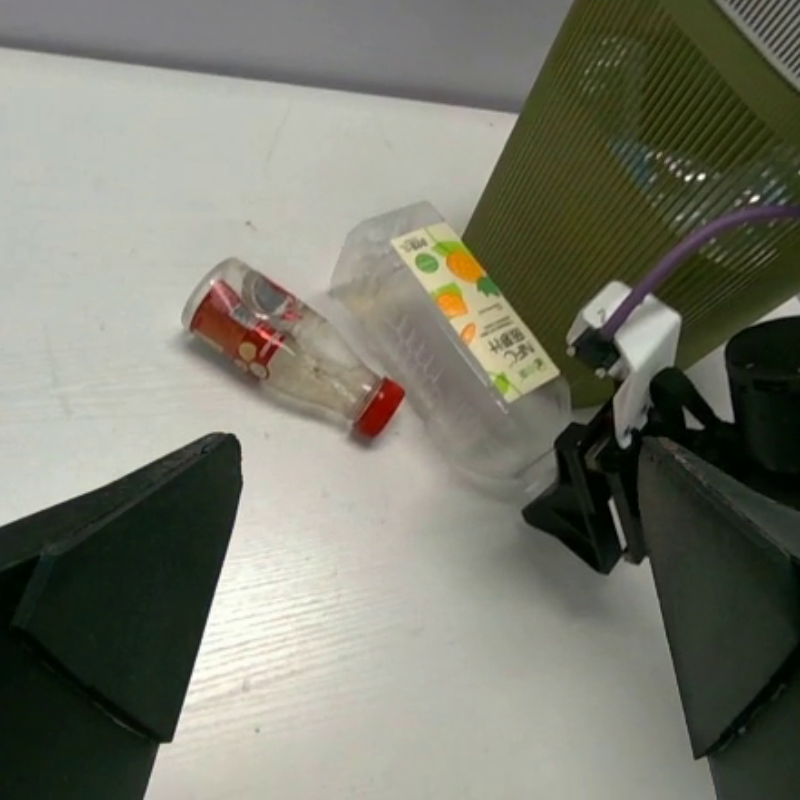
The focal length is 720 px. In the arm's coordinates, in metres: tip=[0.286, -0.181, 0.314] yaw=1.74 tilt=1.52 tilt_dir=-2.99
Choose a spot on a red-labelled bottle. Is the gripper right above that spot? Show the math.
Red-labelled bottle: pixel (278, 343)
Spot straight below the gripper: (214, 709)
Error right in the image ≈ -0.010 m, after correcting for the viewing angle (in raw pixels, the point is right of the landing spot)
Error up in the image ≈ 0.204 m
Image right, in the arm's axes = (cos(yaw), sin(yaw)) = (cos(1.74), sin(1.74)) = (-0.168, 0.986)
Image up, in the arm's axes = (-sin(yaw), cos(yaw)) = (-0.986, -0.168)
Move = error right · image right + error up · image up = -0.010 · (-0.168, 0.986) + 0.204 · (-0.986, -0.168) = (-0.199, -0.044) m
New position = tip + move = (0.286, -0.181) + (-0.199, -0.044) = (0.087, -0.225) m
Distance to move = √((-0.199)² + (-0.044)²) = 0.204 m
Lined up (within 0.02 m)? 0.204 ≥ 0.02, so no
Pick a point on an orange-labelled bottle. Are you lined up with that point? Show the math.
Orange-labelled bottle: pixel (459, 332)
Spot straight below the gripper: (214, 709)
Error right in the image ≈ 0.097 m
Error up in the image ≈ 0.219 m
Image right, in the arm's axes = (cos(yaw), sin(yaw)) = (cos(1.74), sin(1.74)) = (-0.168, 0.986)
Image up, in the arm's axes = (-sin(yaw), cos(yaw)) = (-0.986, -0.168)
Move = error right · image right + error up · image up = 0.097 · (-0.168, 0.986) + 0.219 · (-0.986, -0.168) = (-0.232, 0.059) m
New position = tip + move = (0.286, -0.181) + (-0.232, 0.059) = (0.054, -0.122) m
Distance to move = √((-0.232)² + 0.059²) = 0.239 m
Lined up (within 0.02 m)? 0.239 ≥ 0.02, so no
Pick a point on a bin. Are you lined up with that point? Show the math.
Bin: pixel (693, 147)
Spot straight below the gripper: (214, 709)
Error right in the image ≈ 0.164 m
Error up in the image ≈ 0.253 m
Image right, in the arm's axes = (cos(yaw), sin(yaw)) = (cos(1.74), sin(1.74)) = (-0.168, 0.986)
Image up, in the arm's axes = (-sin(yaw), cos(yaw)) = (-0.986, -0.168)
Move = error right · image right + error up · image up = 0.164 · (-0.168, 0.986) + 0.253 · (-0.986, -0.168) = (-0.277, 0.119) m
New position = tip + move = (0.286, -0.181) + (-0.277, 0.119) = (0.009, -0.062) m
Distance to move = √((-0.277)² + 0.119²) = 0.301 m
Lined up (within 0.02 m)? 0.301 ≥ 0.02, so no
